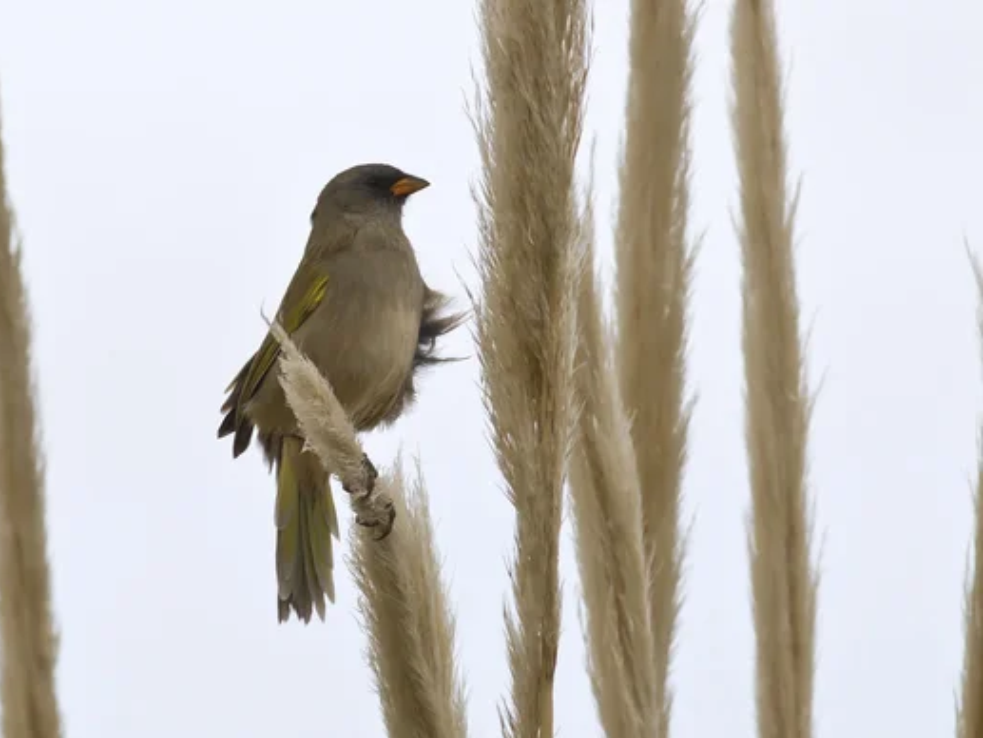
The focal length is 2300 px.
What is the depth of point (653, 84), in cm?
64.2
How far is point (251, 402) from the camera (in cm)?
91.1
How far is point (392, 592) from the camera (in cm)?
57.2
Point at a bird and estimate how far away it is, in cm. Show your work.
Pixel: (348, 347)
Edges: (280, 621), (386, 164)
Apparent span = √((386 − 280)² + (621 − 164)²) = 469 px
Physical span ≈ 18.7 cm
Distance = focal length × physical span ÷ apparent span = 2300 × 18.7 ÷ 469 = 91.7 cm
